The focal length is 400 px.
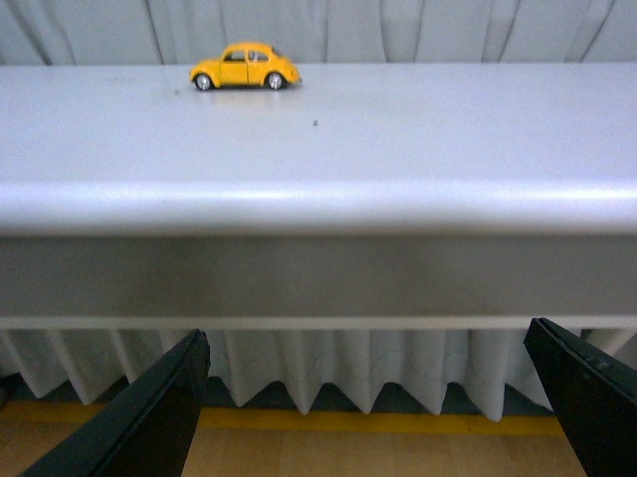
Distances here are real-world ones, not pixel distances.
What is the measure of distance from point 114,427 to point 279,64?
16.85 inches

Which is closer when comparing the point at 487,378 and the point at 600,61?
the point at 600,61

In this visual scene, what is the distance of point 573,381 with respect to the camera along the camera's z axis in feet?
0.27

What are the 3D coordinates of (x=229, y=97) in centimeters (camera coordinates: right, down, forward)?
(-9.2, -14.9, 40.5)

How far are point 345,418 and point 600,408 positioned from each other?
893 mm

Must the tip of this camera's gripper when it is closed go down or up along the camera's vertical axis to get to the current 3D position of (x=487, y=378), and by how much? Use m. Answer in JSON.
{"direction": "down", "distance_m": 0.282}

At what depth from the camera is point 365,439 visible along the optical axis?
85.5cm

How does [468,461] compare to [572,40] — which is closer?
[572,40]

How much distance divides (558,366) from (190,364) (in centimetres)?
8.3

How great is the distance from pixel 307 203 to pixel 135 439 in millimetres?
152

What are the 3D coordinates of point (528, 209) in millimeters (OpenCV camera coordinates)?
(110, -18, 208)

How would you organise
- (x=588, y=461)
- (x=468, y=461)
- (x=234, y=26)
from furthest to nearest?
1. (x=468, y=461)
2. (x=234, y=26)
3. (x=588, y=461)

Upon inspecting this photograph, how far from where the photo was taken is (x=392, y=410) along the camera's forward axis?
90.2cm

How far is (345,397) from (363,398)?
0.06 m

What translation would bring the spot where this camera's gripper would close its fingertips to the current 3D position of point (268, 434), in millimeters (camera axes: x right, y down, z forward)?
(-119, 398, 764)

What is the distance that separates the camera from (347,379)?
91.4 centimetres

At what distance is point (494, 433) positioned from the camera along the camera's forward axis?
2.801ft

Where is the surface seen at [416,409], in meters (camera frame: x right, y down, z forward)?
(0.222, 0.381, 0.899)

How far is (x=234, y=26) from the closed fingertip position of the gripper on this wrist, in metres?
0.54

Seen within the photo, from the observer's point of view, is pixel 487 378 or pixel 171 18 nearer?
pixel 171 18

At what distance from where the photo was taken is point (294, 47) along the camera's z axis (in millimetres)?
557

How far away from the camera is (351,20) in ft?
1.79

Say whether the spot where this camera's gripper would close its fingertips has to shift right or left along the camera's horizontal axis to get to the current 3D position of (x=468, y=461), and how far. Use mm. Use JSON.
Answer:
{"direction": "right", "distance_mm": 302}

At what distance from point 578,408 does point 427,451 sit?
34.31 inches

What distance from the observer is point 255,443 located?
849 mm

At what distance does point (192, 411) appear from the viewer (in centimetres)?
9.1

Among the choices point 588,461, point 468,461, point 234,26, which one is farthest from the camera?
point 468,461
